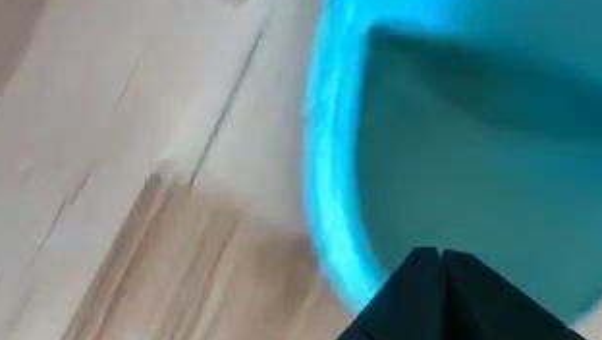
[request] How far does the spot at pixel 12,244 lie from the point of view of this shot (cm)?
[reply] The range from the camera to the spot at pixel 12,244 is 13.1 cm.
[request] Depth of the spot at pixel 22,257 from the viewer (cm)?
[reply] Along the camera's viewing axis, the spot at pixel 22,257 is 13.1 cm out.
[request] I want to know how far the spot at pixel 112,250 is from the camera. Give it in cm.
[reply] From the lens, the spot at pixel 112,250 is about 13.6 cm away.
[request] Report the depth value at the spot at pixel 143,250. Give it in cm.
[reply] Along the camera's viewing axis, the spot at pixel 143,250 is 13.8 cm out.
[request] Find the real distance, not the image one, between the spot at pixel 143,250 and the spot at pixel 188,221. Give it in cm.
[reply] Going straight from the spot at pixel 143,250 to the spot at pixel 188,221 covers 1.1 cm.
